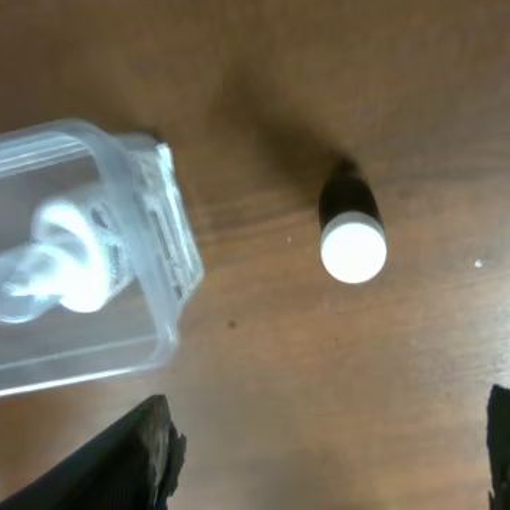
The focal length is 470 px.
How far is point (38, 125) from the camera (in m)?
0.32
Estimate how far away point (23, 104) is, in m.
0.31
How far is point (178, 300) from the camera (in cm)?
27.9
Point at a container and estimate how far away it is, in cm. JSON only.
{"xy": [29, 266], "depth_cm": 21.5}
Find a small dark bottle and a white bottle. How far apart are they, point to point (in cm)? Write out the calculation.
Small dark bottle: at (354, 246), depth ≈ 20.6 cm
White bottle: at (66, 270), depth ≈ 21.9 cm
Gap across the image ≈ 13.5 cm
Depth gap = 21.9 - 20.6 = 1.3 cm
Total distance = √(gap across the image² + depth gap²) = √(13.5² + 1.3²) = 13.6 cm
